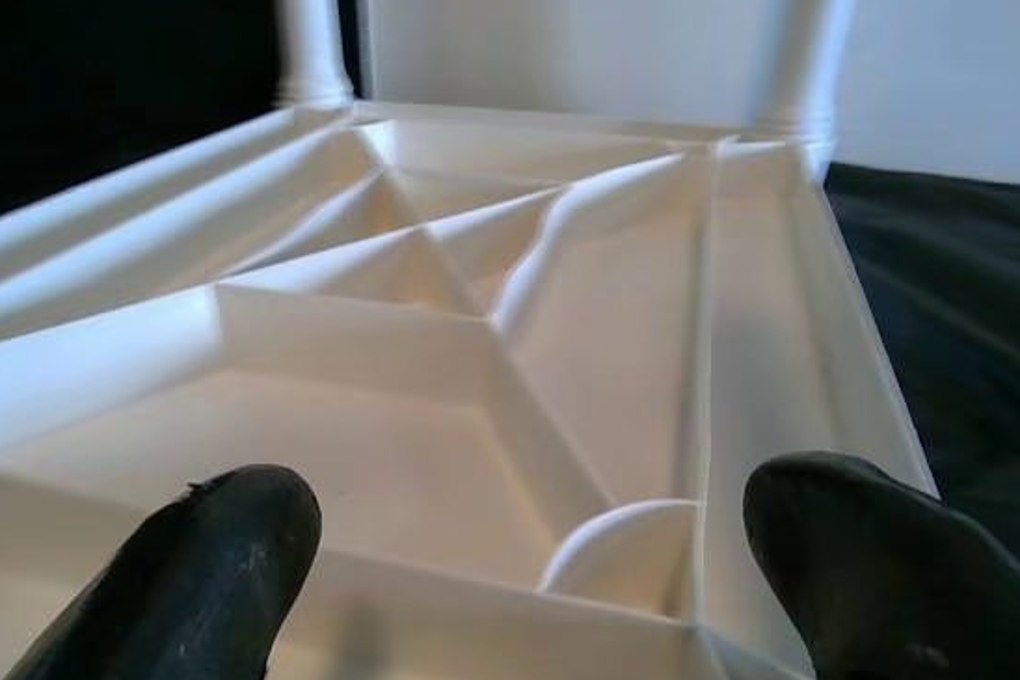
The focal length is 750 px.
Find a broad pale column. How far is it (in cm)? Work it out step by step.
Position in the image: (313, 77)
Edge pixels: (282, 46), (340, 44)
Span in pixels = √((340 - 282)² + (46 - 44)²) = 58 px
Real span ≈ 3.4 cm
Depth = focal length × real span / span in pixels = 750 × 3.4 / 58 = 44.0 cm
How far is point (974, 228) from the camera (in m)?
0.395
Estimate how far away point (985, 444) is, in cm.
21.1
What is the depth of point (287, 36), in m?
0.434
